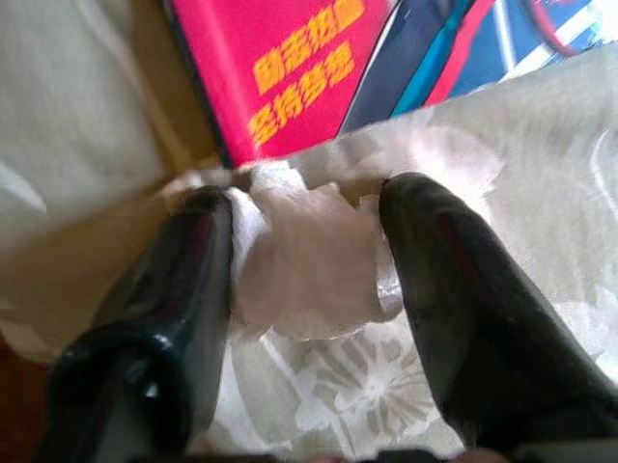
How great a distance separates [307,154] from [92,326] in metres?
0.063

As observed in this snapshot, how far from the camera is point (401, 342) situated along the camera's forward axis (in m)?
0.114

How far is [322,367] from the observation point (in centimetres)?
11.2

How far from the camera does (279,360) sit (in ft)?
0.355

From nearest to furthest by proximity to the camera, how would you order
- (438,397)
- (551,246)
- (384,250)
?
1. (438,397)
2. (384,250)
3. (551,246)

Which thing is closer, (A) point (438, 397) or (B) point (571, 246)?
(A) point (438, 397)

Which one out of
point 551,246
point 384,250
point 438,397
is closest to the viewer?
point 438,397

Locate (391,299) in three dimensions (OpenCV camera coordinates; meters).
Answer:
(0.022, 0.019, 0.099)

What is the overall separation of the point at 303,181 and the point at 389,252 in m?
0.029

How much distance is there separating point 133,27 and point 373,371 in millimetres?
106

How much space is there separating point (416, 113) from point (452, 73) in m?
0.015

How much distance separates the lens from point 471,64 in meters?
0.109

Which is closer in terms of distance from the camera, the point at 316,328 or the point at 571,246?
the point at 316,328

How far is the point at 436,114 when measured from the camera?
4.36 inches

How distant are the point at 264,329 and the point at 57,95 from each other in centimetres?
7.0

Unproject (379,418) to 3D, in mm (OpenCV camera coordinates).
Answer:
(23, 61, 122)

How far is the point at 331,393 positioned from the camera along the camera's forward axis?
0.114 meters

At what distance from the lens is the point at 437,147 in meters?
0.112

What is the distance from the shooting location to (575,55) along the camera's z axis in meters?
0.114

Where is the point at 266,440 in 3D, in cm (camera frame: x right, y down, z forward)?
(-1.1, 6.1, 10.9)

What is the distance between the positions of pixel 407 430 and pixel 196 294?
0.097 m

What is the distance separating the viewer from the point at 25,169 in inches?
3.14

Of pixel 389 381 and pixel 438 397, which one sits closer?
pixel 438 397
